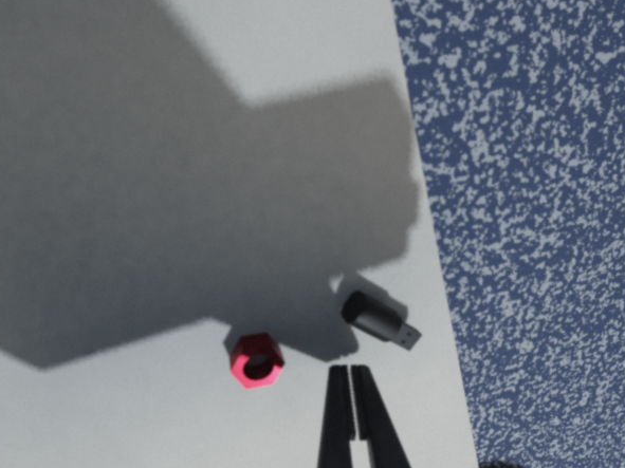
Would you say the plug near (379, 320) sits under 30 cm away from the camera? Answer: Yes
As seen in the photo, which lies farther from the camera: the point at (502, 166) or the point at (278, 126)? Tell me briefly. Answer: The point at (502, 166) is farther.
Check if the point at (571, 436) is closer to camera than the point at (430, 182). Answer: No
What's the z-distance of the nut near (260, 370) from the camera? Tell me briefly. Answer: 12.7 cm, roughly.
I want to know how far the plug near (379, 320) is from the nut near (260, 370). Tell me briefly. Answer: 4.5 cm
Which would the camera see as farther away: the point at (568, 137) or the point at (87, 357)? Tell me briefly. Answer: That would be the point at (568, 137).
